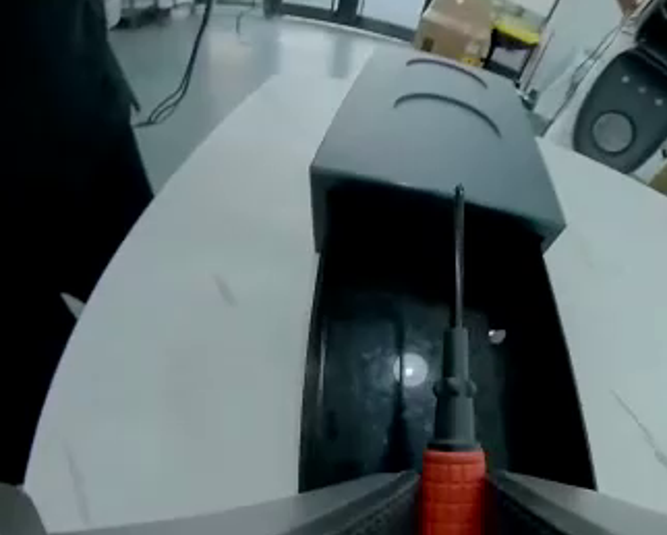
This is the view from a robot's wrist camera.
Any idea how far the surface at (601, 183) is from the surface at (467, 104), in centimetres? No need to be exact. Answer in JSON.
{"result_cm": 25}

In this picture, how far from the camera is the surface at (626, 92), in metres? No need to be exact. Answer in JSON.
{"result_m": 0.70}

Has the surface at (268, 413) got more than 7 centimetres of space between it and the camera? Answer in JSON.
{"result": true}

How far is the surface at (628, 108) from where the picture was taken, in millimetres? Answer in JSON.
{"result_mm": 716}

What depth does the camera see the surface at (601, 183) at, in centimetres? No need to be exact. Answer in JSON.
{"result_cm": 31}

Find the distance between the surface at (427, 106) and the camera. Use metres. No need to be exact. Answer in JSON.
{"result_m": 0.22}

